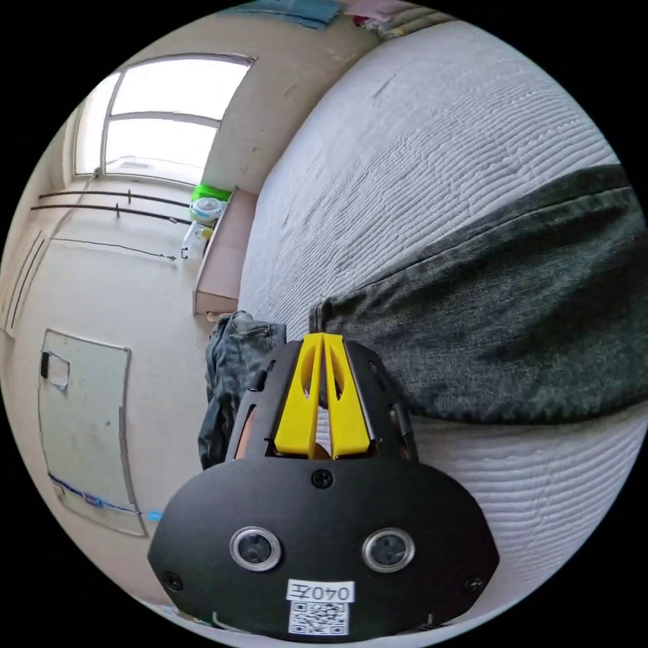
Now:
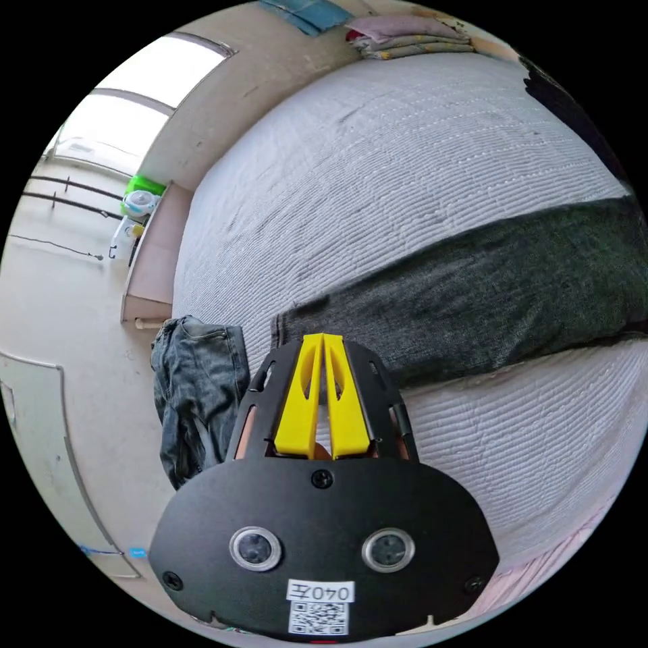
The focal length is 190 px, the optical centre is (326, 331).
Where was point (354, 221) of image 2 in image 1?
[398, 190]
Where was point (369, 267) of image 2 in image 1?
[420, 246]
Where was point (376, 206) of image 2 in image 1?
[425, 165]
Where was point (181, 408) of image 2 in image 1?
[222, 399]
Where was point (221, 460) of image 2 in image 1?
hidden
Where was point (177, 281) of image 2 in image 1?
[244, 278]
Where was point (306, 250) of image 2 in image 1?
[347, 234]
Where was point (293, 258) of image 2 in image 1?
[334, 246]
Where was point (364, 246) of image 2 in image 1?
[412, 217]
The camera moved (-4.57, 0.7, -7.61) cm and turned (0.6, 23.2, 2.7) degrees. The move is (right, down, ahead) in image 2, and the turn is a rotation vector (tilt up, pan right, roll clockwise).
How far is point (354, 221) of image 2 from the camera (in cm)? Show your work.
In image 1: (398, 190)
Lens distortion: too large to triangulate
Estimated depth ~ 28.7 cm
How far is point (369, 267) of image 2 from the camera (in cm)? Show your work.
In image 1: (420, 246)
Lens distortion: too large to triangulate
Estimated depth ~ 26.2 cm
